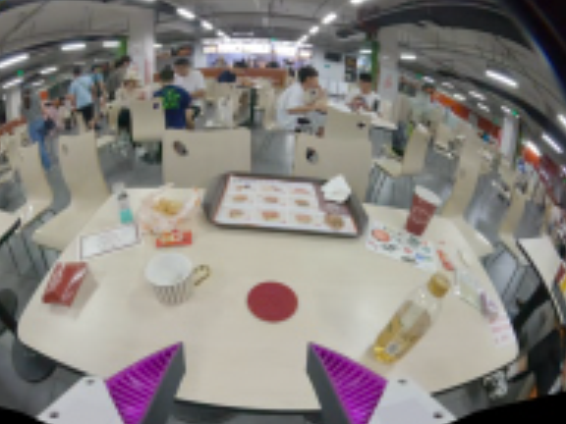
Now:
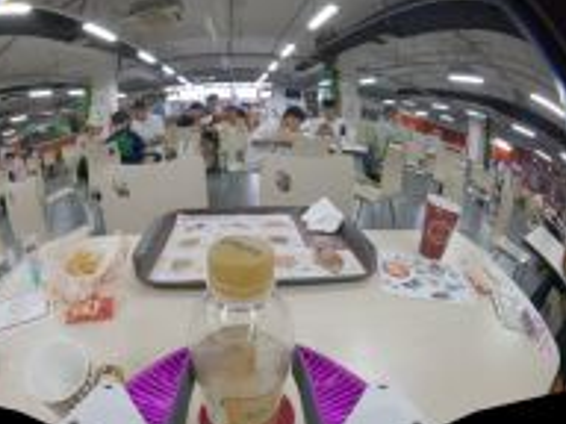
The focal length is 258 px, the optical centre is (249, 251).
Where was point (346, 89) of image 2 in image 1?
[385, 62]
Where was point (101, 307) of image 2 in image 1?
[183, 237]
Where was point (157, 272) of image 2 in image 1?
[219, 216]
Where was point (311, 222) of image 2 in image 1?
[327, 193]
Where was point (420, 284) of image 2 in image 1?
[395, 248]
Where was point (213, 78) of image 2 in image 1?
[252, 34]
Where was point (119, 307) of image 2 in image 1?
[195, 238]
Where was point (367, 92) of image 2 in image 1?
[407, 66]
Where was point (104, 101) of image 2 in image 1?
[140, 52]
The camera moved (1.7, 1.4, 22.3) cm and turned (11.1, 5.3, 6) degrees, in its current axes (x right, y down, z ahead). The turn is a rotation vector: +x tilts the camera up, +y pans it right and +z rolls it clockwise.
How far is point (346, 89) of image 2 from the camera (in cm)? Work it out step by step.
In image 1: (385, 62)
Lens distortion: too large to triangulate
Estimated depth ≈ 526.0 cm
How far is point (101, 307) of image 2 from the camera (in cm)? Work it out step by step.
In image 1: (183, 237)
Lens distortion: too large to triangulate
Estimated depth ≈ 31.9 cm
